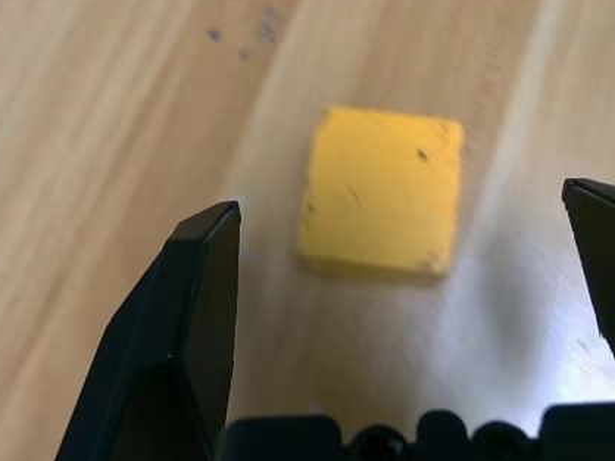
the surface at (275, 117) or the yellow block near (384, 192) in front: yellow block near (384, 192)
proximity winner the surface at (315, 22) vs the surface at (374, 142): surface at (374, 142)
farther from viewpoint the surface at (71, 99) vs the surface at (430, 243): surface at (71, 99)
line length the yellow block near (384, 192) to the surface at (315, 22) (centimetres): 7.7
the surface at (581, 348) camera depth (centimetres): 17.0
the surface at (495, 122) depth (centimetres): 18.8
